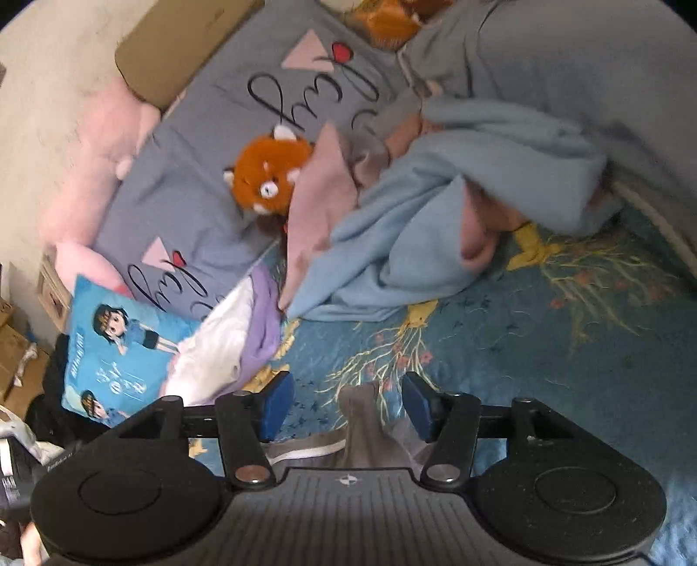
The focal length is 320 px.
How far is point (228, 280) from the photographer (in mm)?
723

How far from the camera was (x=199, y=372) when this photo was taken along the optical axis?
478 mm

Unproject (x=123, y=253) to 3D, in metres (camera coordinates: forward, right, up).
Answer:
(0.716, -0.618, 0.135)

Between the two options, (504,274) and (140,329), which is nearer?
(504,274)

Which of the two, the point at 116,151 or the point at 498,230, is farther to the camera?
the point at 116,151

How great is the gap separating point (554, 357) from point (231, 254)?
2.193ft

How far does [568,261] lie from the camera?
0.662 feet

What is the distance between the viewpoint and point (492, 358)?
20.9 centimetres

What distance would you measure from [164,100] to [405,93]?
0.54 m

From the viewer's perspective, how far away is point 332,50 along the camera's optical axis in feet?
1.58

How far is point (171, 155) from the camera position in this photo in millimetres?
580

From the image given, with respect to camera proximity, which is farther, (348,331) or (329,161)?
(329,161)

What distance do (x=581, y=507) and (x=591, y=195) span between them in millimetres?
203

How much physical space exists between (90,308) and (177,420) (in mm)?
841

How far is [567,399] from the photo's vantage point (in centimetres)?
15.4

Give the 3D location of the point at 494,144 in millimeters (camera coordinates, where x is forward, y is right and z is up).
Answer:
(227, 120, 132)

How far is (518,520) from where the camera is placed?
40 mm
